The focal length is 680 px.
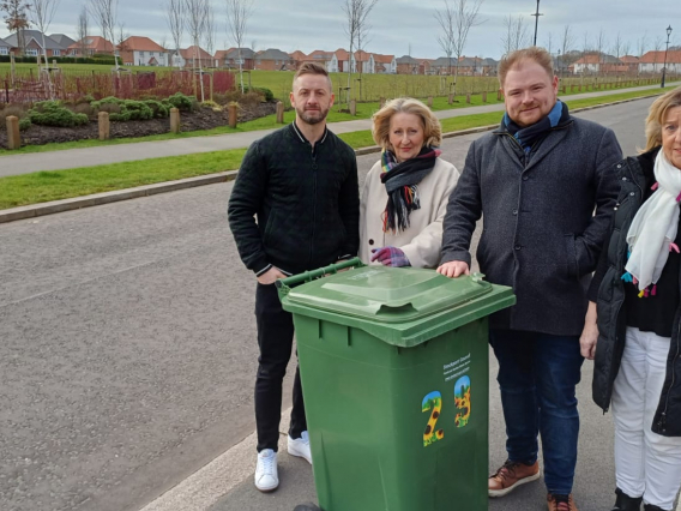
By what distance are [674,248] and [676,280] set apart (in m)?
0.12

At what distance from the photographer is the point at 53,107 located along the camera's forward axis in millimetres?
18166

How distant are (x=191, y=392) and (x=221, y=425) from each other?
1.55 feet

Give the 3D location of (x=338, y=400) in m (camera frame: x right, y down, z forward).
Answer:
(-0.01, 0.52, 2.44)

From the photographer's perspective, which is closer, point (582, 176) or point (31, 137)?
point (582, 176)

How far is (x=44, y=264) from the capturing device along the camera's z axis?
701 centimetres

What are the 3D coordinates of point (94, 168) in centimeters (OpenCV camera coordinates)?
(-453, -160, 1252)

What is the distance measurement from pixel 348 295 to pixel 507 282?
2.44ft

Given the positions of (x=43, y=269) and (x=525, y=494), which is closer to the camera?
(x=525, y=494)

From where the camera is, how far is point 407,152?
3.04 meters

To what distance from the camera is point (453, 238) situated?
2812 millimetres

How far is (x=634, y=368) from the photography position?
2559 mm

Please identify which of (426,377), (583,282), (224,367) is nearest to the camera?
(426,377)

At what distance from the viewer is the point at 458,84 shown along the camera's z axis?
176 ft

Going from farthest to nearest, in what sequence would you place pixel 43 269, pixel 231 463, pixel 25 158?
1. pixel 25 158
2. pixel 43 269
3. pixel 231 463

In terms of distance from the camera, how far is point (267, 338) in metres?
3.18

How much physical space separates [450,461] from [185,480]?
1446 mm

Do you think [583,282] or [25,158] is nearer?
[583,282]

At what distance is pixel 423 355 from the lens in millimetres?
2243

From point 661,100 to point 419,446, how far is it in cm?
152

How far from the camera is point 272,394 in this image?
3246mm

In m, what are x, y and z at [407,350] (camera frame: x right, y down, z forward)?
(0.21, 0.30, 2.19)

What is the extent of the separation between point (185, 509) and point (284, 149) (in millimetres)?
1654
